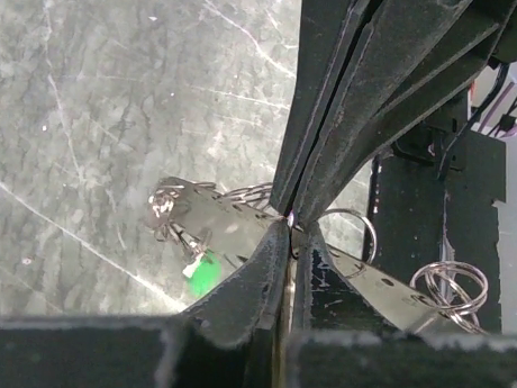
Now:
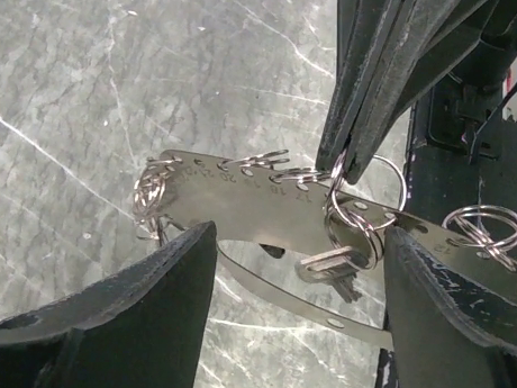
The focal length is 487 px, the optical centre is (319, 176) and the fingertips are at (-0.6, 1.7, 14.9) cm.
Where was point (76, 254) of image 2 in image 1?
[15, 283]
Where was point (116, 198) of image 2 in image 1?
[60, 216]
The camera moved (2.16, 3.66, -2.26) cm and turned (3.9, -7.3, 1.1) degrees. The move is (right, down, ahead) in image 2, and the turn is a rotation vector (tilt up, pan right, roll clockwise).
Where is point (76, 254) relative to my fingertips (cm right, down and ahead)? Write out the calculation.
Match in image 1: (15, 283)
Lens distortion: small
With the camera's turn undone = (15, 283) rotated by (-3.9, 7.3, -1.1) degrees = (93, 315)
Parallax in y = 315 − 254 = 61 px
Pixels from centre = 315 − 176 = 139 px
Depth = (focal length × move down − pixels from centre × move ahead) / parallax = (487 × 3.66 − 139 × (-2.26)) / 61 = (1782.42 − (-314.14)) / 61 = 2096.56 / 61 = 34.4 cm
Right of the camera = (x − centre x) × depth / focal length = (76 − 319) × 34.4 / 487 = -17.2 cm
Down from the camera = (y − centre y) × depth / focal length = (254 − 176) × 34.4 / 487 = 5.5 cm
From the fingertips = (right, down, depth) − fingertips = (-17.2, 5.5, 34.4) − (-0.6, 1.7, 14.9) = (-16.6, 3.8, 19.5) cm
Is that point where the fingertips would close? no
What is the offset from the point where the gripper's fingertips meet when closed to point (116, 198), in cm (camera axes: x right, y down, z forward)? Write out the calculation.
Match in image 1: (60, 216)
Lens distortion: small
With the camera's turn undone = (60, 216) rotated by (-3.9, 7.3, -1.1) degrees = (134, 251)
Parallax in y = 251 − 198 = 53 px
Pixels from centre = 251 − 176 = 75 px
Depth = (focal length × move down − pixels from centre × move ahead) / parallax = (487 × 3.66 − 75 × (-2.26)) / 53 = (1782.42 − (-169.5)) / 53 = 1951.92 / 53 = 36.8 cm
Right of the camera = (x − centre x) × depth / focal length = (116 − 319) × 36.8 / 487 = -15.3 cm
Down from the camera = (y − centre y) × depth / focal length = (198 − 176) × 36.8 / 487 = 1.7 cm
From the fingertips = (right, down, depth) − fingertips = (-15.3, 1.7, 36.8) − (-0.6, 1.7, 14.9) = (-14.7, 0.0, 21.9) cm
Is that point where the fingertips would close? no
